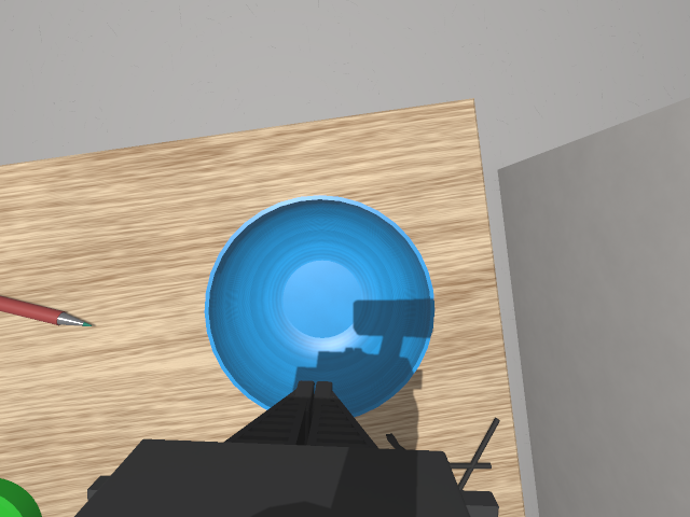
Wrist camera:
**Question:** The bowl @ (319, 303) is how far from the marker @ (39, 312)?
**Answer:** 9.2 in

**Question:** Where along the depth axis is the bowl @ (319, 303), counting from the camera?
**Answer:** 14.0 in

**Question:** Seen from the camera, which is farther off, the marker @ (39, 312) or the spot at (619, 429)?
**Answer:** The spot at (619, 429)

**Question:** How far does the spot at (603, 479) lie from the point of view of this shot?
**Answer:** 34.4 in

**Question:** At what distance from the camera does the spot at (486, 53) appear?
**Answer:** 45.2 in

